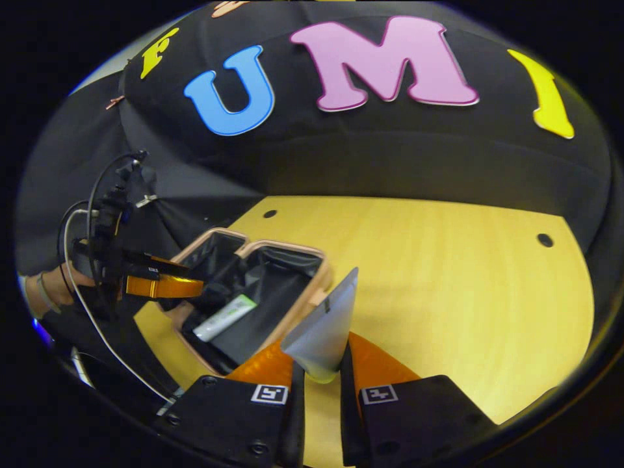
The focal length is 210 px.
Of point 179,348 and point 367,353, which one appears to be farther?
point 179,348

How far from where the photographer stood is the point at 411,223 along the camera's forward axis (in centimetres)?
49.4

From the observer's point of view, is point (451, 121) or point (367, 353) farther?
point (451, 121)

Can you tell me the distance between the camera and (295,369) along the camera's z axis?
8.3cm

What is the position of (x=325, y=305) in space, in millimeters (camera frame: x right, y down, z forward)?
(6, 35, 86)

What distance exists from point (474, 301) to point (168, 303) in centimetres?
61.0

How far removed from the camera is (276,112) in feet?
1.58

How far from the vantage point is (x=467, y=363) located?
0.18m

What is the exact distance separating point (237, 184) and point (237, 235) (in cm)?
39.9

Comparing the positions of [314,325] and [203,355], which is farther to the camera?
[203,355]

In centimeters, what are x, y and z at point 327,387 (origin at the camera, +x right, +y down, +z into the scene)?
(2.0, 26.1, 23.2)

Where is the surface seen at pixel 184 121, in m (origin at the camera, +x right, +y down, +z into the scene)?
(-0.489, -0.489, 0.567)

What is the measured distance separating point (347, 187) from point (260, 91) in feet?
1.41

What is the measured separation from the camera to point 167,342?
0.37 metres

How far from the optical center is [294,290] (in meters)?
0.42

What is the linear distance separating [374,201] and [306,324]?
599 mm

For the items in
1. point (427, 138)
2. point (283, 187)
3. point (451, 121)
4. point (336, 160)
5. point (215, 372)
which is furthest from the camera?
point (283, 187)

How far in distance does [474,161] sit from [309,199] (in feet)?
1.87

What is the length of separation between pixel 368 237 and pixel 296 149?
361 millimetres

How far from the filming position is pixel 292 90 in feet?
1.35

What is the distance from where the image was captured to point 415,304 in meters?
0.32

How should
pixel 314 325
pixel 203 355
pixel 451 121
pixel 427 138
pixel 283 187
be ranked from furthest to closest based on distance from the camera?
1. pixel 283 187
2. pixel 427 138
3. pixel 451 121
4. pixel 203 355
5. pixel 314 325

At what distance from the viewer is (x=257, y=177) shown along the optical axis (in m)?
0.77
